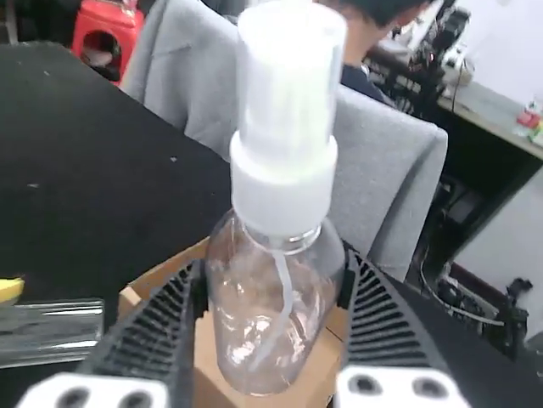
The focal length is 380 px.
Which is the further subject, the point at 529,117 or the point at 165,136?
the point at 529,117

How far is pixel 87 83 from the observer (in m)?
0.54

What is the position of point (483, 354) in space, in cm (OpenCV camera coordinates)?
(22.2, 15.9, 39.7)

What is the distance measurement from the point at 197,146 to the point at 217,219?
134mm

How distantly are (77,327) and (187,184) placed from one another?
20.8 cm

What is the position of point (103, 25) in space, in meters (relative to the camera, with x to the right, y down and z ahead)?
(-0.526, -0.556, 1.249)

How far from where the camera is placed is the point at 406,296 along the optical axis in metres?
0.43

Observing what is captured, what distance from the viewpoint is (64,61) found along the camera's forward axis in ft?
1.87

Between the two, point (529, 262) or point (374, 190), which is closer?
point (374, 190)

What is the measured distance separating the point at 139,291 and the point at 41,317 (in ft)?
0.23

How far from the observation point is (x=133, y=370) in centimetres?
8.2

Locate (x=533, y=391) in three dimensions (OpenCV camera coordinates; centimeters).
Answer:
(26.5, 19.1, 37.9)

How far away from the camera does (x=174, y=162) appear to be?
0.47m

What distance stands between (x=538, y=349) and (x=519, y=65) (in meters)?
1.10

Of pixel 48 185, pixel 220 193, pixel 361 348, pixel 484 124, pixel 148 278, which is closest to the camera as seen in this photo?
pixel 361 348

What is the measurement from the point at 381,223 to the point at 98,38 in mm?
1243

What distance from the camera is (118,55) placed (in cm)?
134.2

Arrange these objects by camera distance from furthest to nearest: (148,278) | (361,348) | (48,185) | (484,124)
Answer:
(484,124)
(48,185)
(148,278)
(361,348)

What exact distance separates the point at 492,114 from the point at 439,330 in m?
1.10

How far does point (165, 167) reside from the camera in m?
0.46

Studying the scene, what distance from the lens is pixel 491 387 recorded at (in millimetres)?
369

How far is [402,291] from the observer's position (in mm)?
430
